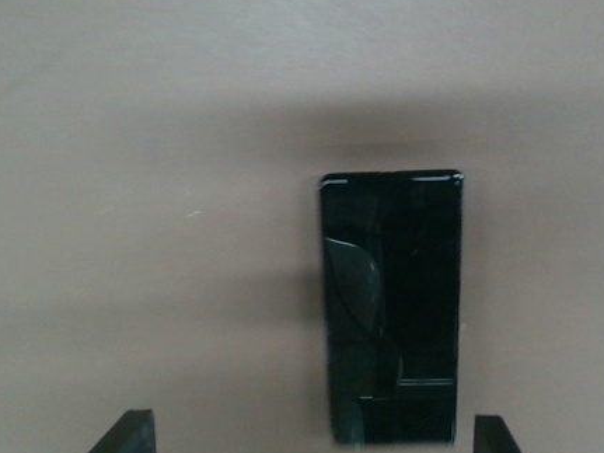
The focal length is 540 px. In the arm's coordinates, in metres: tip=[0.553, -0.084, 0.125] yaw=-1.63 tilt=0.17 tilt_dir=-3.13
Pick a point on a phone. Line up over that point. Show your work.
Phone: pixel (393, 306)
Where the gripper would land: (328, 278)
Offset right in the image ≈ 0.033 m
Offset up in the image ≈ -0.016 m
Image right, in the arm's axes = (cos(yaw), sin(yaw)) = (cos(-1.63), sin(-1.63)) = (-0.059, -0.998)
Image up, in the arm's axes = (-sin(yaw), cos(yaw)) = (0.998, -0.059)
Move = offset right · image right + offset up · image up = 0.033 · (-0.059, -0.998) + (-0.016) · (0.998, -0.059) = (-0.018, -0.032) m
Target = tip + move = (0.553, -0.084) + (-0.018, -0.032) = (0.535, -0.116) m
Length of the move = √((-0.018)² + (-0.032)²) = 0.037 m
Lined up before the move (within 0.02 m)? 0.037 ≥ 0.02, so no
